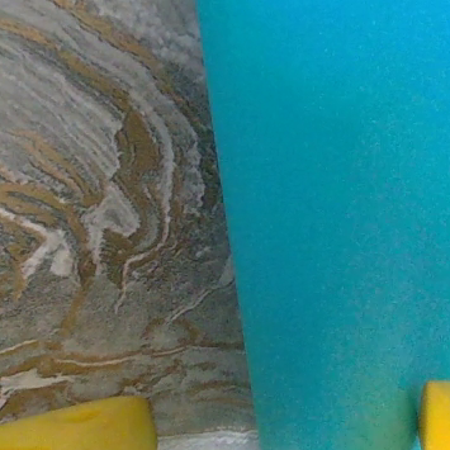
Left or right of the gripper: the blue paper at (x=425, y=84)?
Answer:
right
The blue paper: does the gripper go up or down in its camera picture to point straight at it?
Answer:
up
